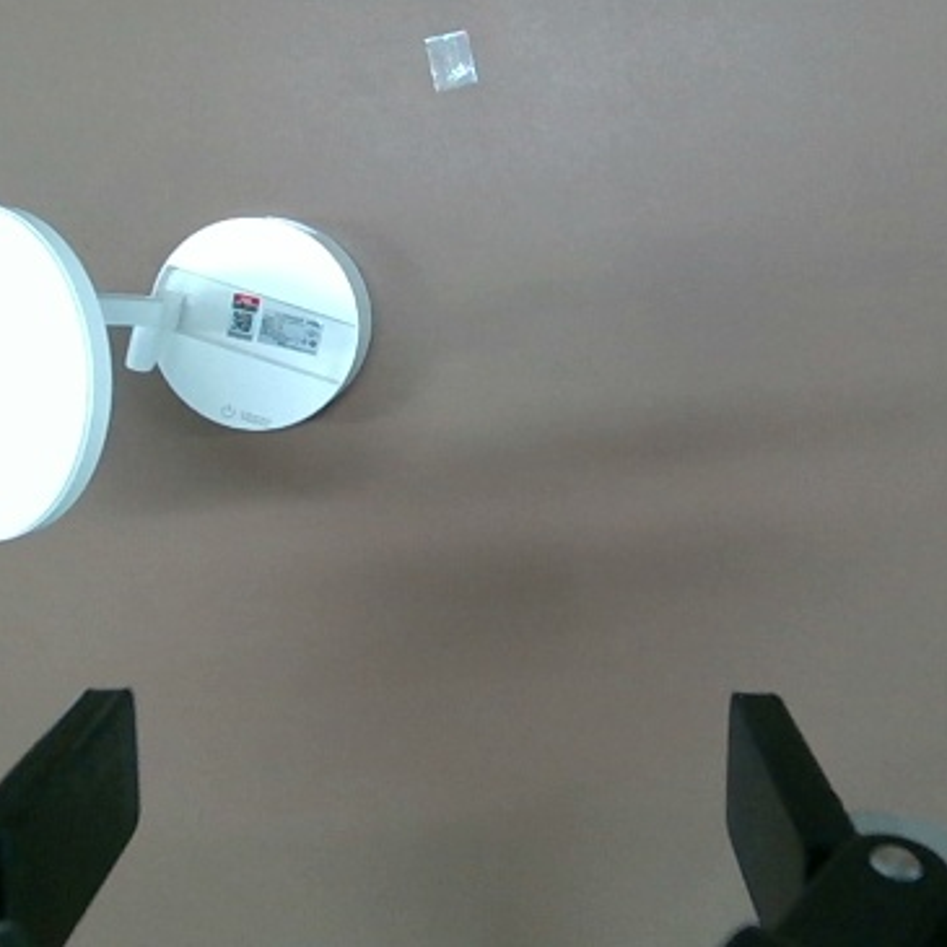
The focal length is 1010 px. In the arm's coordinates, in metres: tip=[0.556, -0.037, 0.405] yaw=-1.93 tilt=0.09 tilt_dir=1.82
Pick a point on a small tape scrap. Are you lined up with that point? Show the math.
Small tape scrap: at (452, 66)
Spot straight below the gripper: (531, 345)
Error right in the image ≈ -0.040 m
Error up in the image ≈ 0.156 m
Image right, in the arm's axes = (cos(yaw), sin(yaw)) = (cos(-1.93), sin(-1.93)) = (-0.352, -0.936)
Image up, in the arm's axes = (-sin(yaw), cos(yaw)) = (0.936, -0.352)
Move = error right · image right + error up · image up = -0.040 · (-0.352, -0.936) + 0.156 · (0.936, -0.352) = (0.160, -0.017) m
New position = tip + move = (0.556, -0.037) + (0.160, -0.017) = (0.716, -0.054) m
Length of the move = √(0.160² + (-0.017)²) = 0.161 m
Lined up (within 0.02 m)? 0.161 ≥ 0.02, so no
